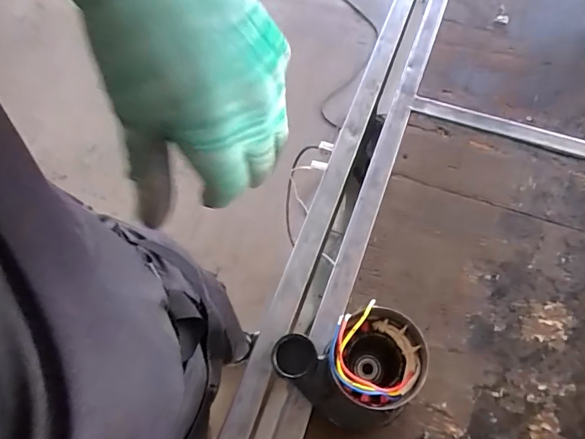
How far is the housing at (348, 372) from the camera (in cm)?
49.1
